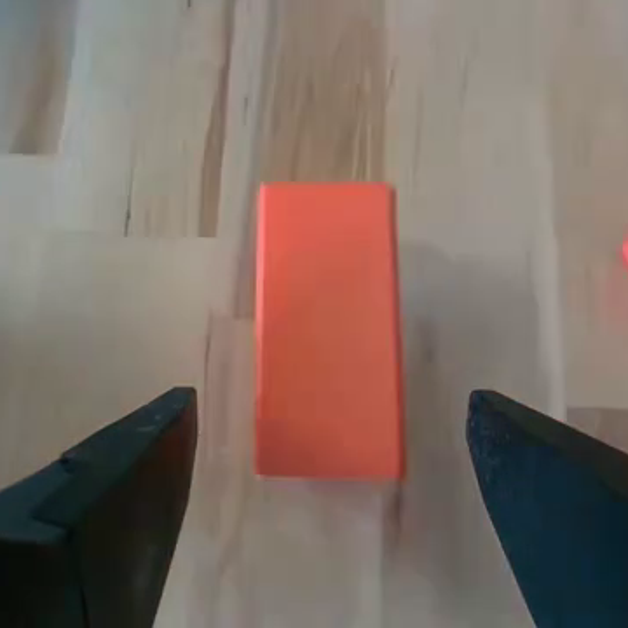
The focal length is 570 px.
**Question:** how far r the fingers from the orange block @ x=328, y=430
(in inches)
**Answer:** 0.2 in

